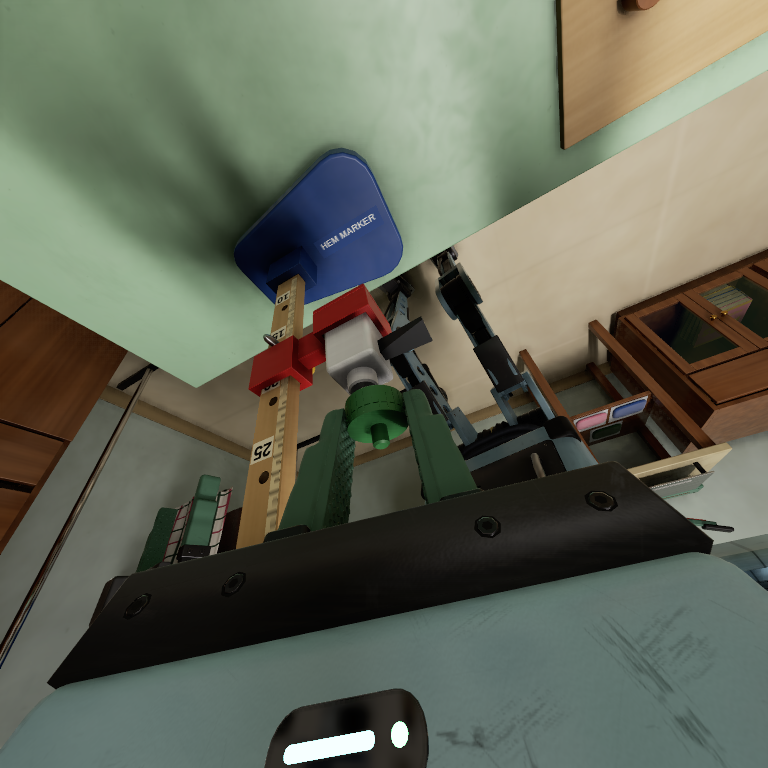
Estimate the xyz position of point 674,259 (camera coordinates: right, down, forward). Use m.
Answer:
(1.286, -0.551, 1.296)

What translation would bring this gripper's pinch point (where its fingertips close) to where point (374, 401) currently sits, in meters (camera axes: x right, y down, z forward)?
(-0.001, -0.009, -0.019)

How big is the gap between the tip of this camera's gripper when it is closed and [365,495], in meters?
2.12

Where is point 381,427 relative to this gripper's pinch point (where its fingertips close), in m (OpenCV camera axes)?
(0.002, 0.004, -0.015)

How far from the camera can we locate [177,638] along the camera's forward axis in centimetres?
5.1

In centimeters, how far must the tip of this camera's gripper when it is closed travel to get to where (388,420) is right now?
1.5

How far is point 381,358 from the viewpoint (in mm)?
163

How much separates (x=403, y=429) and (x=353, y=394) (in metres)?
0.03

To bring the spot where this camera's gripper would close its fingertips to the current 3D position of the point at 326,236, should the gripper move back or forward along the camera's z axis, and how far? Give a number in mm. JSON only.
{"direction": "forward", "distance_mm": 133}

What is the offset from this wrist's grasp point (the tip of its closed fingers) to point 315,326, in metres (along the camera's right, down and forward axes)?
(-0.039, -0.052, 0.030)

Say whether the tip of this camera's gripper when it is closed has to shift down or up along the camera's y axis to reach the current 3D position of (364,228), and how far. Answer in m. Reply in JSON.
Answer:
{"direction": "up", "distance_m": 0.168}

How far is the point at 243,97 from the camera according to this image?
0.724 ft

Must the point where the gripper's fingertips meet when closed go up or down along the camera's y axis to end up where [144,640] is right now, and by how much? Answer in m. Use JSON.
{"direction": "down", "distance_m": 0.029}

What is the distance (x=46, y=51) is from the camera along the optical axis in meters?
0.19

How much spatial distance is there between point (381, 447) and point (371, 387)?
0.093 ft

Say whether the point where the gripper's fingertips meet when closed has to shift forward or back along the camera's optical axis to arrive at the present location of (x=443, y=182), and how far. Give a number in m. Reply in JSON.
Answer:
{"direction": "forward", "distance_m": 0.129}

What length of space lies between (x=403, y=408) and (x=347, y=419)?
0.03 meters

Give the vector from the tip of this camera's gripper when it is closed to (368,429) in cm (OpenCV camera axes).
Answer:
(-0.4, 0.5, -1.1)

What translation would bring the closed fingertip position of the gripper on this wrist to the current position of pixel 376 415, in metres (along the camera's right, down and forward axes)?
(0.000, -0.002, -0.019)

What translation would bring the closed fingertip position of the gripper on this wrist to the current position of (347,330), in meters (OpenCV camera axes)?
(-0.018, -0.048, 0.020)
